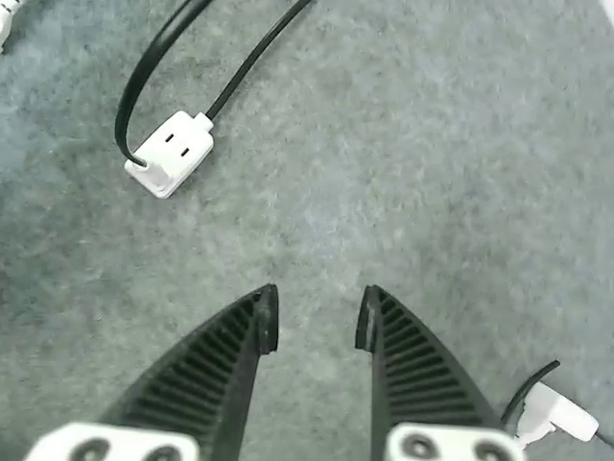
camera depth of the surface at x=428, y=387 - 8.7 centimeters
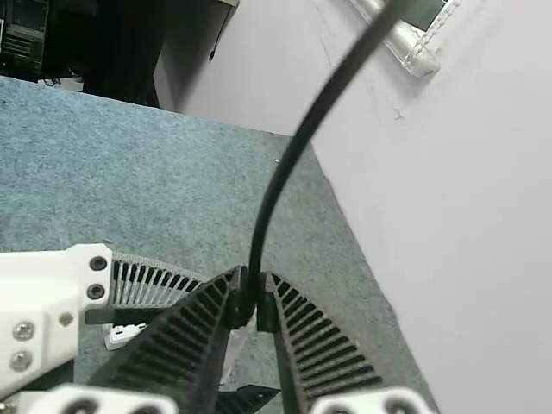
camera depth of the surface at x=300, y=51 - 86.0 centimeters
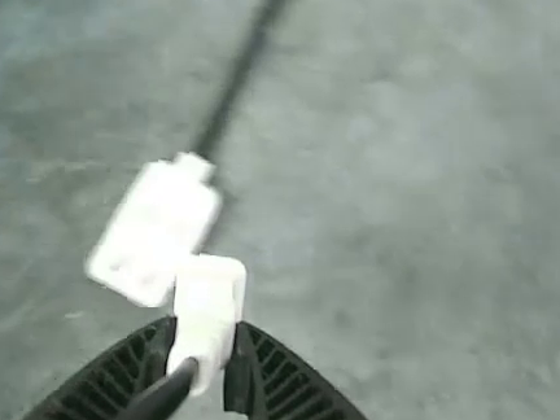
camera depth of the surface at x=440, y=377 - 24.8 centimeters
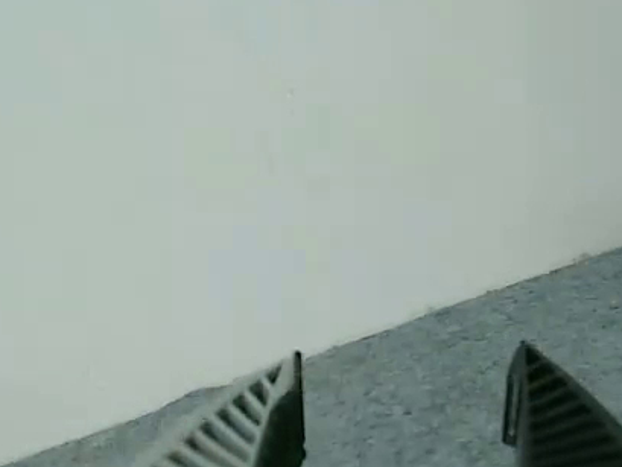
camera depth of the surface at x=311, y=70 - 45.4 centimeters
